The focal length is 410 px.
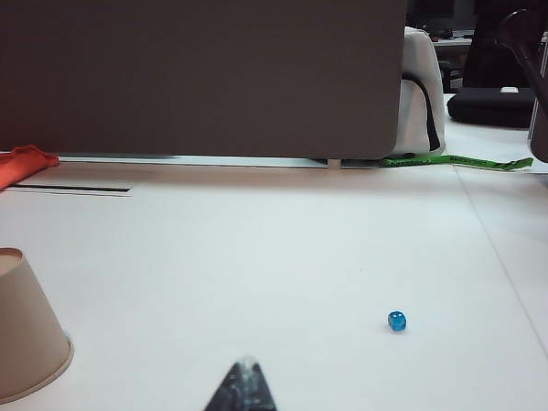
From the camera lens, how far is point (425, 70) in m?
0.674

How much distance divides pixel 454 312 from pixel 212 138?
0.496 meters

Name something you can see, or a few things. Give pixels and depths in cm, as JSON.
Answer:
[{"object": "cup", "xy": [19, 327], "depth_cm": 30.0}, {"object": "blue die", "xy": [397, 321], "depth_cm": 34.5}]

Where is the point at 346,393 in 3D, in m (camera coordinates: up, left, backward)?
(-0.132, -0.051, -0.295)

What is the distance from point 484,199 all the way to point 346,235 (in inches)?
8.68

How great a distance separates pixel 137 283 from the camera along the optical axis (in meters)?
0.434

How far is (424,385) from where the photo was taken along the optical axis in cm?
29.6

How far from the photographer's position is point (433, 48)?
671 millimetres

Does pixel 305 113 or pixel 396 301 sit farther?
pixel 305 113

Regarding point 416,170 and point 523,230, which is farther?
point 416,170

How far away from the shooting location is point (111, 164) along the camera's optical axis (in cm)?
79.7

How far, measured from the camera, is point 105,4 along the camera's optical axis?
662 mm

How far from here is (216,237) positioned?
514mm

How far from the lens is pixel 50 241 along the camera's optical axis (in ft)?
1.737

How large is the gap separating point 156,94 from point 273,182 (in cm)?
25.2

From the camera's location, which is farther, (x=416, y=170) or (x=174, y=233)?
(x=416, y=170)

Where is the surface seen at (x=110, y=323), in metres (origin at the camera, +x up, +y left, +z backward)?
(-0.105, 0.146, -0.378)

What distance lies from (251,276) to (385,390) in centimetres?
18.1
